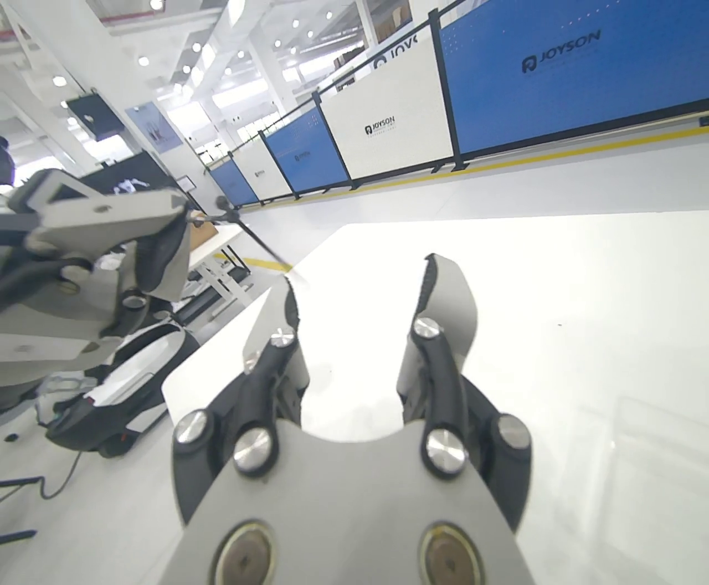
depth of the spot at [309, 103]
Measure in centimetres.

286.3 cm

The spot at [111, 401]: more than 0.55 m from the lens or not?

yes

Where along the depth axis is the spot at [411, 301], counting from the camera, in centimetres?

39.2 cm

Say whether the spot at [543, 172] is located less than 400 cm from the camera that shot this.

yes

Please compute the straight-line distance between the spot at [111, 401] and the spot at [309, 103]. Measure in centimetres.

319.8 cm

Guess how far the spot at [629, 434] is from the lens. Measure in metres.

0.188 m

